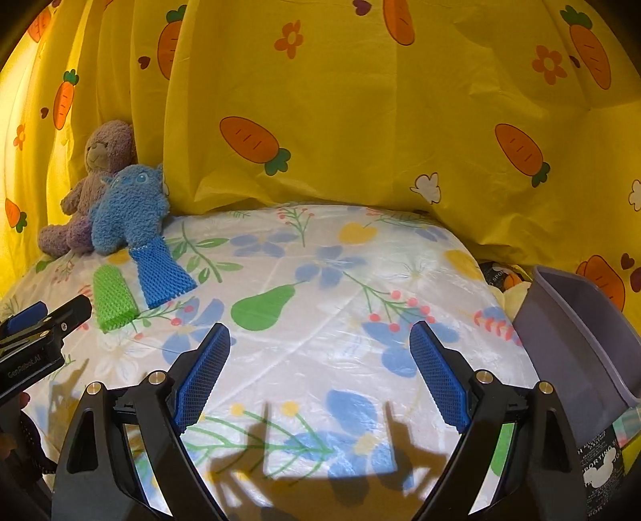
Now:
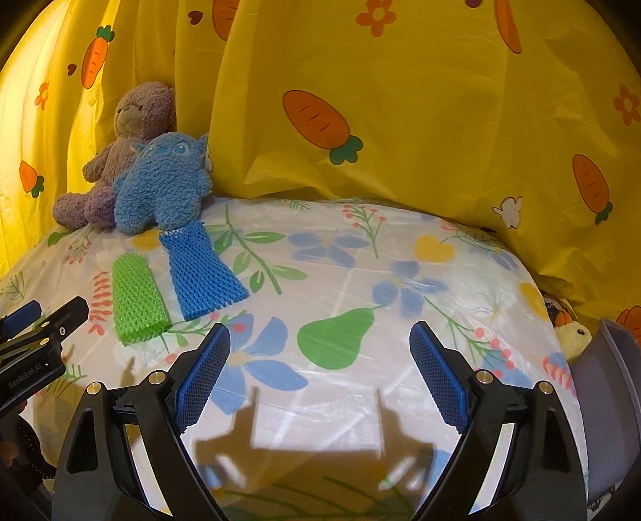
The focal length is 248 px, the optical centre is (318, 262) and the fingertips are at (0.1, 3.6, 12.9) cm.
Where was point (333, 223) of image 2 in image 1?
[268, 224]
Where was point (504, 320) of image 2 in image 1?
[425, 282]
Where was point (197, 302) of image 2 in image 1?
[158, 294]
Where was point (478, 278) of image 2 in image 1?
[398, 251]
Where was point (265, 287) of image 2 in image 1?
[210, 278]
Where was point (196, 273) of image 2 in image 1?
[158, 275]
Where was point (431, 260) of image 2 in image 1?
[353, 242]
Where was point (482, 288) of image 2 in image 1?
[402, 258]
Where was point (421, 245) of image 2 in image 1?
[346, 231]
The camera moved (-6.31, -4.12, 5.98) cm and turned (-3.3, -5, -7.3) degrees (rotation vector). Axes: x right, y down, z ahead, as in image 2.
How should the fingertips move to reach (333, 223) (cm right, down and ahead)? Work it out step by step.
Match in image 1: (268, 224)
Lens distortion: small
Corrected for the turn = (268, 224) rotated by (3.3, 5, 7.3) degrees = (296, 205)
Shift in x = 296 − 333 = -37 px
Pixels from centre = 296 − 318 = -22 px
Depth = (focal length × move right − pixels from centre × move ahead) / shift = (248 × (-6.31) − (-22) × 5.98) / (-37) = (-1564.88 − (-131.56)) / (-37) = -1433.32 / (-37) = 38.7 cm
Right of the camera = (x − centre x) × depth / focal length = (333 − 318) × 38.7 / 248 = 2.3 cm
Down from the camera = (y − centre y) × depth / focal length = (223 − 262) × 38.7 / 248 = -6.1 cm
Offset = (right, down, depth) − fingertips = (2.3, -6.1, 38.7) − (0.1, 3.6, 12.9) = (2.2, -9.7, 25.8) cm
Between the fingers? no
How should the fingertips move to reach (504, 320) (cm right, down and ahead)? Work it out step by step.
Match in image 1: (425, 282)
Lens distortion: too large to triangulate
Estimated depth ≈ 23.1 cm
Right of the camera ≈ 22.5 cm
Down from the camera ≈ 7.0 cm
Offset = (right, down, depth) − fingertips = (22.5, 7.0, 23.1) − (0.1, 3.6, 12.9) = (22.4, 3.4, 10.2) cm
Between the fingers? no
